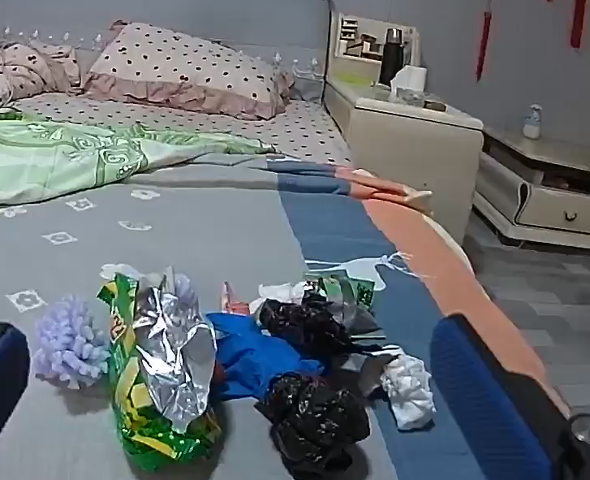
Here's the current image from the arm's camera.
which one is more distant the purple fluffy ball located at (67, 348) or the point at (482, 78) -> The point at (482, 78) is further.
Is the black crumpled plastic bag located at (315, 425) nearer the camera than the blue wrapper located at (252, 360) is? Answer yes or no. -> Yes
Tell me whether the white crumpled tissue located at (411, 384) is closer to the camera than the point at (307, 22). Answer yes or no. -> Yes
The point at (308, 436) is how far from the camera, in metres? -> Estimated at 0.292 m.
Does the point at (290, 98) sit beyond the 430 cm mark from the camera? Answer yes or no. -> No
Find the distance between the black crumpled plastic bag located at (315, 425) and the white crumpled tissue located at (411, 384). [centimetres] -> roughly 11.2 cm
